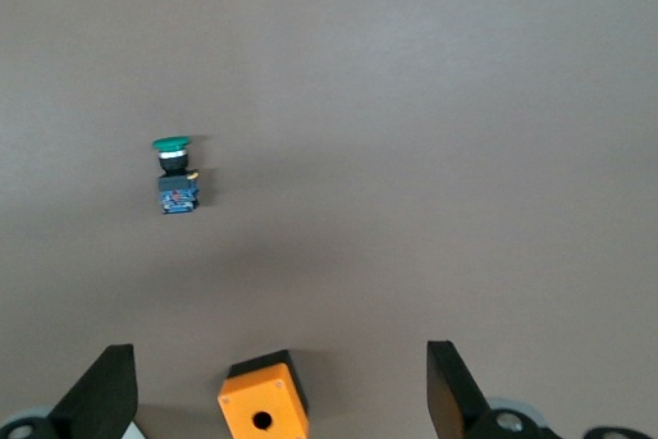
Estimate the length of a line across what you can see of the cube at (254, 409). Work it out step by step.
Real size ≈ 9.0 cm
Opposite edges: (224, 419), (303, 394)
Size in the image = sqrt((303 - 224)^2 + (419 - 394)^2) = 83 px
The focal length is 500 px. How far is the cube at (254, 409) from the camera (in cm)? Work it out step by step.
Distance from the camera = focal length * real size / size in the image = 500 * 9.0 / 83 = 54.2 cm
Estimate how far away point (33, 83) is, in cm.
52.9
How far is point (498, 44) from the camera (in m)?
0.502
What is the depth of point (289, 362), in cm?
55.6
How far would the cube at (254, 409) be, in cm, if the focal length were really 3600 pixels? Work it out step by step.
Distance from the camera = focal length * real size / size in the image = 3600 * 9.0 / 83 = 390.4 cm
